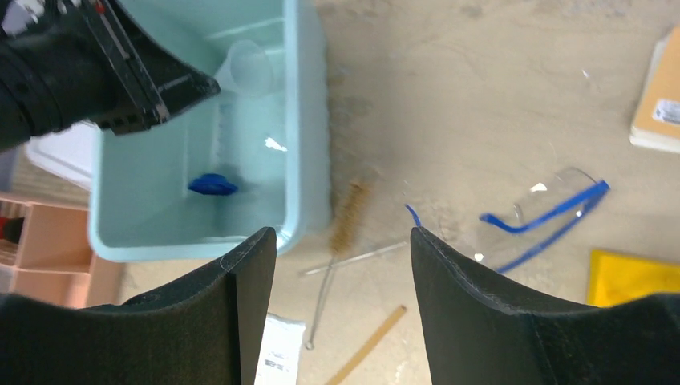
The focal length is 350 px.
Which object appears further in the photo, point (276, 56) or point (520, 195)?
point (276, 56)

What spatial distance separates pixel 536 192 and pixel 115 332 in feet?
1.218

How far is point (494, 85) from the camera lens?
369 millimetres

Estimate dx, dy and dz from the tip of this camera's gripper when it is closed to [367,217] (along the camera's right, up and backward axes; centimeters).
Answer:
(2.5, -0.6, -24.1)

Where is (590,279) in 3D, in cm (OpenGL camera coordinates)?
(22.6, -7.5, -31.9)

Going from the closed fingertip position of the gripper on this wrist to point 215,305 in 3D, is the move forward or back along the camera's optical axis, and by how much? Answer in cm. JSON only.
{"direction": "back", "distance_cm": 7.0}

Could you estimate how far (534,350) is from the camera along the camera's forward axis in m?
0.054

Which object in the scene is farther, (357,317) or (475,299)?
(357,317)

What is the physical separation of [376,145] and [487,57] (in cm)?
15.2

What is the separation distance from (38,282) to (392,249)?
1.486ft

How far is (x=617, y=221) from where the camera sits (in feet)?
1.055

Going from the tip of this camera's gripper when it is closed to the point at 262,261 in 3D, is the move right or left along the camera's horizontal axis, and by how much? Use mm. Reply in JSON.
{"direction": "left", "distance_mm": 28}

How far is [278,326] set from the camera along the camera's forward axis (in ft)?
1.330

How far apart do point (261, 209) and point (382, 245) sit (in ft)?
0.504

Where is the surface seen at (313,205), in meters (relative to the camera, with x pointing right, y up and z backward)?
(-0.031, -0.007, -0.332)

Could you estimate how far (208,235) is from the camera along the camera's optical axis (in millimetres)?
427

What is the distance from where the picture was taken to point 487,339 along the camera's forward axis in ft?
0.225

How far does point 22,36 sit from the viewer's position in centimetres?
21.4

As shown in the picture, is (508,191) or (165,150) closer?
(508,191)

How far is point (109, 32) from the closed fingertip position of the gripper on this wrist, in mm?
211

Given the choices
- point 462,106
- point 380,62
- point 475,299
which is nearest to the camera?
point 475,299

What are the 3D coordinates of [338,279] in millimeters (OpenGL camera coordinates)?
(-9, -91, -392)

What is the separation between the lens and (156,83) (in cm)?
27.4

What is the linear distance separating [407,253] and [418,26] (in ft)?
0.856

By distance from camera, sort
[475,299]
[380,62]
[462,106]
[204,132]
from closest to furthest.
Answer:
[475,299]
[462,106]
[380,62]
[204,132]

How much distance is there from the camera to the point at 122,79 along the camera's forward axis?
0.235m

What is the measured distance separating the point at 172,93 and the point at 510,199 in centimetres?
32.8
